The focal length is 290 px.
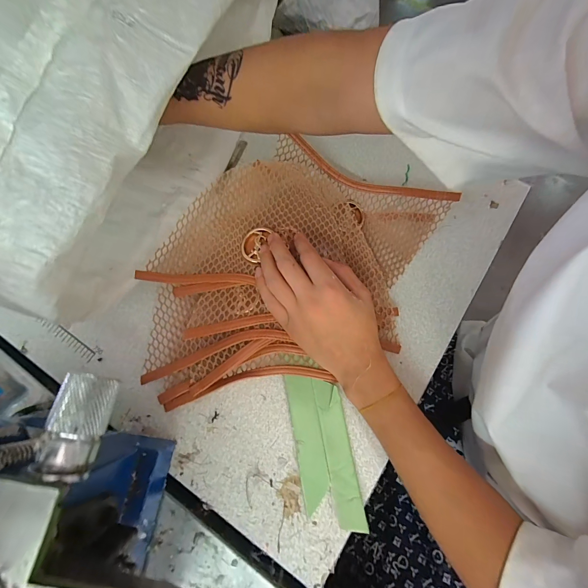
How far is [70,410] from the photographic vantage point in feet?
0.42

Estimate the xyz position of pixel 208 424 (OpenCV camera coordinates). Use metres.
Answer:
(-0.089, 0.136, 0.303)

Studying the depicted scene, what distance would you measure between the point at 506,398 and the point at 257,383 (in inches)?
9.14

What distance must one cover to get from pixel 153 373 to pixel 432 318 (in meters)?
0.32

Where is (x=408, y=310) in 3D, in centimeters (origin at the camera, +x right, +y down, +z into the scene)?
(13.5, 1.9, 34.1)

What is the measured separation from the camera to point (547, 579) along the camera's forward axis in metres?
0.20

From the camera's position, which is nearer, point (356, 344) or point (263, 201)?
point (356, 344)

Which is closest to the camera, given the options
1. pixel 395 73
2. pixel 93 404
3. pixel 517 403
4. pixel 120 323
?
pixel 93 404

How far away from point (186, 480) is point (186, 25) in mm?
418

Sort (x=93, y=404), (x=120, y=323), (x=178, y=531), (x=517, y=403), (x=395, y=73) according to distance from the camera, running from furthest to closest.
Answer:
1. (x=120, y=323)
2. (x=178, y=531)
3. (x=517, y=403)
4. (x=395, y=73)
5. (x=93, y=404)

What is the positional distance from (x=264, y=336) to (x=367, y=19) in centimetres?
130.1

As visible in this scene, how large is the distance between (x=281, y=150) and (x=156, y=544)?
1.401ft

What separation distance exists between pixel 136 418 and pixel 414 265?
0.36 m

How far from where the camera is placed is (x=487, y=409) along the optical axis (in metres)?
0.26

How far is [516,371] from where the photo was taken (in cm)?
24.3

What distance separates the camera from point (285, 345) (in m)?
0.31

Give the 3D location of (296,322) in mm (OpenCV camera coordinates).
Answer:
(2, 28, 285)

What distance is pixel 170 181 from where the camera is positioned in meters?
0.36

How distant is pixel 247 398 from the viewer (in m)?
0.31

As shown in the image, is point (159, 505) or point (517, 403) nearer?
point (517, 403)

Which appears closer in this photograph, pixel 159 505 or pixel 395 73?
pixel 395 73

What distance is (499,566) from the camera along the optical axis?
0.692 ft

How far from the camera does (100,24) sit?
0.23m
